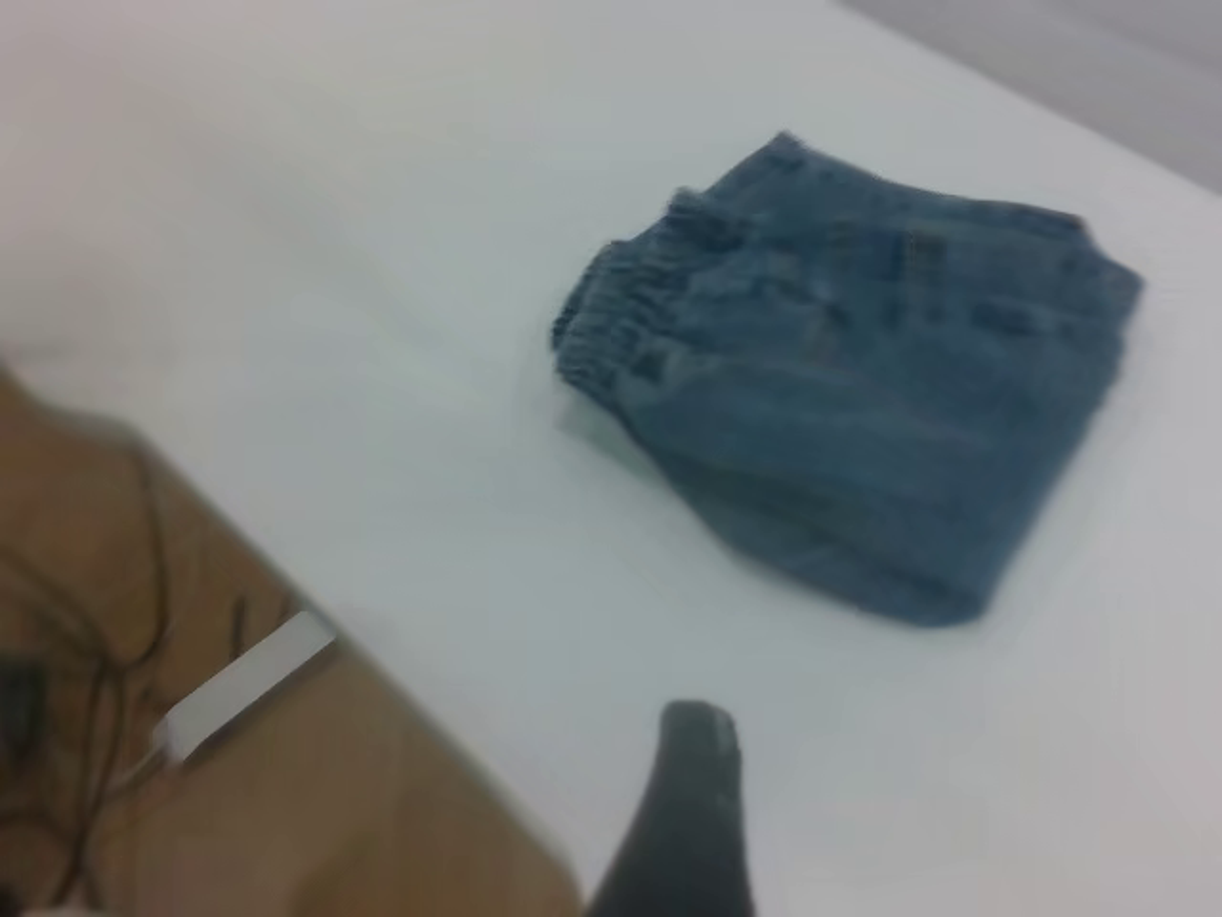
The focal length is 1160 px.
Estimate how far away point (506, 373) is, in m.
0.625
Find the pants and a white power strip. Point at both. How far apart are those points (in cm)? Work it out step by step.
Pants: pixel (860, 402), depth ≈ 59.4 cm
White power strip: pixel (239, 688), depth ≈ 52.6 cm
Gap in the image plane ≈ 32.4 cm
Depth gap = 59.4 - 52.6 = 6.8 cm
Straight-line distance = √(gap in the image plane² + depth gap²) = √(32.4² + 6.8²) = 33.1 cm
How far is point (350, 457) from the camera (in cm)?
60.2
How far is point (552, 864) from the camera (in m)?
0.478
